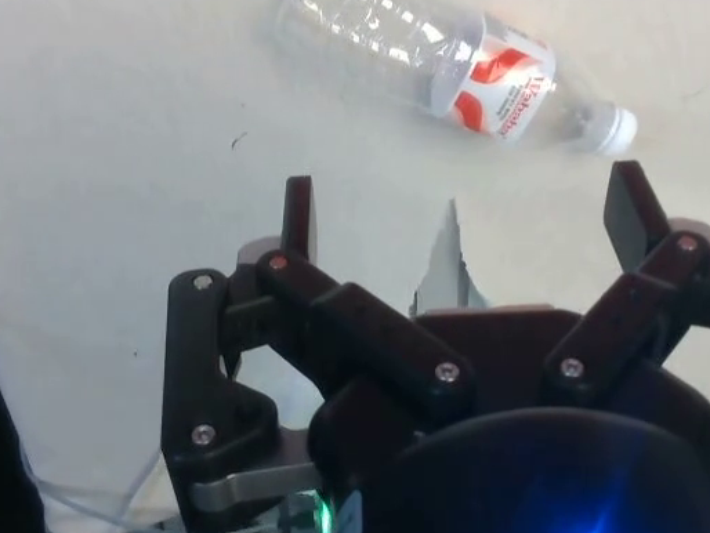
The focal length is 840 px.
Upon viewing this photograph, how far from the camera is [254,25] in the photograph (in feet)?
1.742

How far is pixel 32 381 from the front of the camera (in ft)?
2.288

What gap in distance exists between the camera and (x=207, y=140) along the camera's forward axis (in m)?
0.574

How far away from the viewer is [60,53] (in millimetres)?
541

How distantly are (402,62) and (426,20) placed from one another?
0.185 ft

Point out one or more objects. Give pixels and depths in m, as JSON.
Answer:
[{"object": "bottle", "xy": [430, 55], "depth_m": 0.508}]

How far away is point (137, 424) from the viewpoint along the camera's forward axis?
2.371 ft

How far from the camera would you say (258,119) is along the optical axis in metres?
0.565

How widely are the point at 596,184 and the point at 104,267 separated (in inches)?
14.27

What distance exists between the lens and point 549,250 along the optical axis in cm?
62.1

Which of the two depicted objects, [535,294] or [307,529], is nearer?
[535,294]

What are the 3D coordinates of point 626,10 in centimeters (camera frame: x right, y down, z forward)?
(16.6, -15.7, 52.5)

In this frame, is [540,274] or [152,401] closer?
[540,274]

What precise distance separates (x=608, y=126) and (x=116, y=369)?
0.424m

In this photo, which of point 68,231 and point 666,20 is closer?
point 666,20

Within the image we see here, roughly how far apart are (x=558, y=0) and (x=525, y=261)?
0.189m

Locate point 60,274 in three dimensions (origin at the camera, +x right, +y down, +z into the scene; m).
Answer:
(-0.221, 0.006, 0.636)

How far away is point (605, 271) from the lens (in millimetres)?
630
